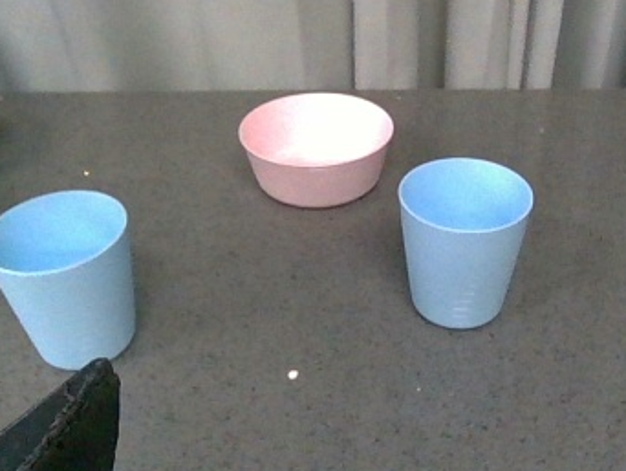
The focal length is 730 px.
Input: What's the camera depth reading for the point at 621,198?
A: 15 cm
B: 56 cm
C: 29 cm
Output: B
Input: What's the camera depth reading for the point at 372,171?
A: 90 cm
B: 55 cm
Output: B
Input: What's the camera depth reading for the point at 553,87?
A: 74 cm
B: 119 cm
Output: A
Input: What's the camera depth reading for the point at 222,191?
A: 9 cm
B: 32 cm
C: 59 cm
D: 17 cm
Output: C
